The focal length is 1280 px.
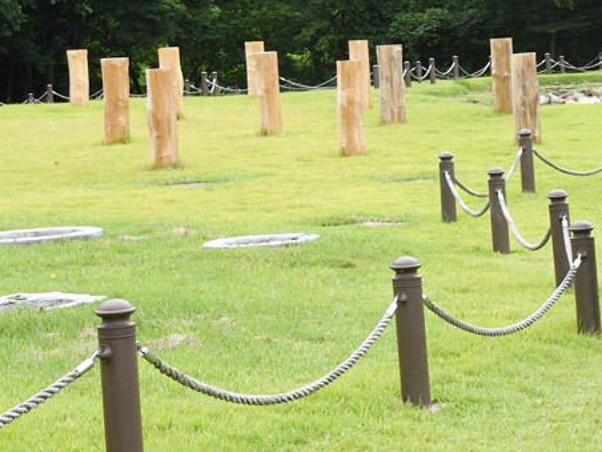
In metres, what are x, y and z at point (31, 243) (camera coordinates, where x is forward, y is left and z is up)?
(12.74, 2.57, -0.16)

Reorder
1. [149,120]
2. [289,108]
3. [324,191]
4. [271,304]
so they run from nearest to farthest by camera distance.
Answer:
[271,304] < [324,191] < [149,120] < [289,108]

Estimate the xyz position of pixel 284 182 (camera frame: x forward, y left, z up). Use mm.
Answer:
(17589, 219, 602)

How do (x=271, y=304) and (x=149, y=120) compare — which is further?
(x=149, y=120)

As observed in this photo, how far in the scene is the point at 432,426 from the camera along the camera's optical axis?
6200 mm

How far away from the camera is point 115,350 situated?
16.9ft

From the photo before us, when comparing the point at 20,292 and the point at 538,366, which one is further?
the point at 20,292

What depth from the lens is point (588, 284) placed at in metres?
8.17

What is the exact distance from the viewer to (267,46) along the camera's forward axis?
181 ft

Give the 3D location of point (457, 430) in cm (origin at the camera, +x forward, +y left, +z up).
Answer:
(613, -75, -98)

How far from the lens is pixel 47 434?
6220 mm

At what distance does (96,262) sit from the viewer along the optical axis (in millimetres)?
11509

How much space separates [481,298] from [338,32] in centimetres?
4504

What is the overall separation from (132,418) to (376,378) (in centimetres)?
211

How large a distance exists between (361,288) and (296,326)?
4.69ft

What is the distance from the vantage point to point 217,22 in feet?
177

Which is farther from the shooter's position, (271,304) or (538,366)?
(271,304)

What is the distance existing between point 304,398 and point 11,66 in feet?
139

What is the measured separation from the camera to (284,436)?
6052 millimetres

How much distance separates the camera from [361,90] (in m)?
22.1

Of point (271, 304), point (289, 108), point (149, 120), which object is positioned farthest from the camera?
point (289, 108)

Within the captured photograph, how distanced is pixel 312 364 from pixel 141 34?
41.4 m

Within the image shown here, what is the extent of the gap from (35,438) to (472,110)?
68.3 feet
